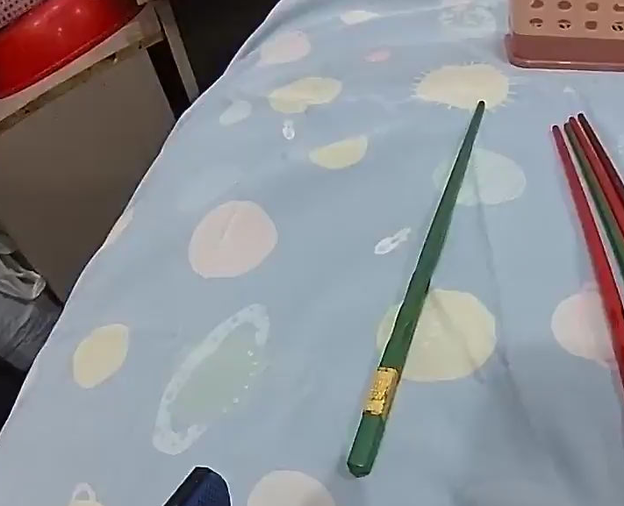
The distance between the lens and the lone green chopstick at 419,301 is 21.3 centimeters.
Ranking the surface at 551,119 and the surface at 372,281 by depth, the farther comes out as the surface at 551,119.
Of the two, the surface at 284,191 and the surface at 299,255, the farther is the surface at 284,191.
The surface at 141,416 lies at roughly 20.6 centimeters from the camera.
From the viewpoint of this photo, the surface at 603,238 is 21.4 centimeters away.
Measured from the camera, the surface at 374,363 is 19.7 centimeters away.
